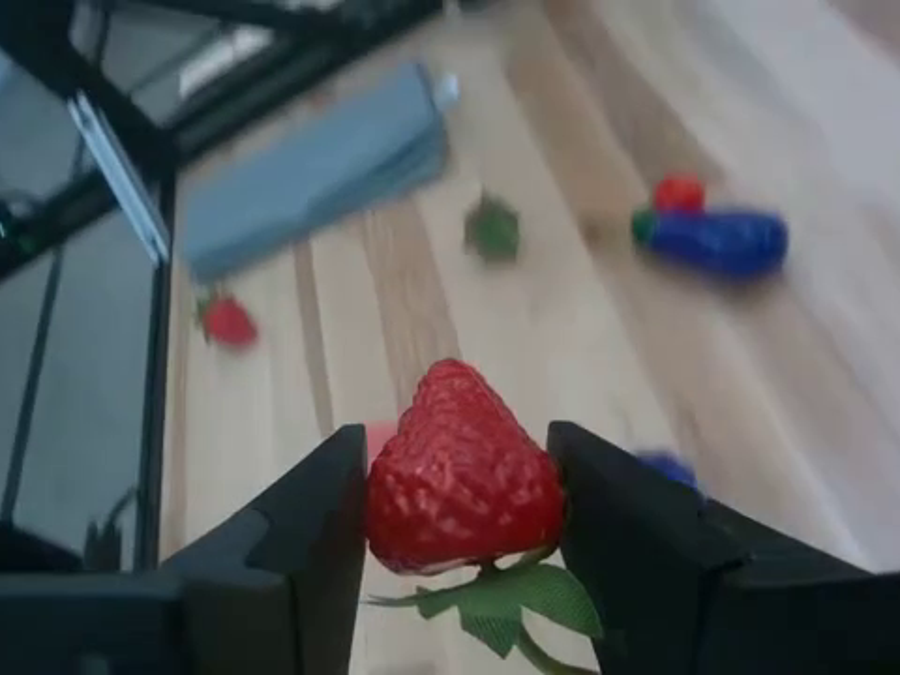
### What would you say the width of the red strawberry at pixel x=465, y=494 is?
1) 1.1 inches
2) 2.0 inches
1

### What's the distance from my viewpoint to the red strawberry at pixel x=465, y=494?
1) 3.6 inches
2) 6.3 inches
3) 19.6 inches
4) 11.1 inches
1

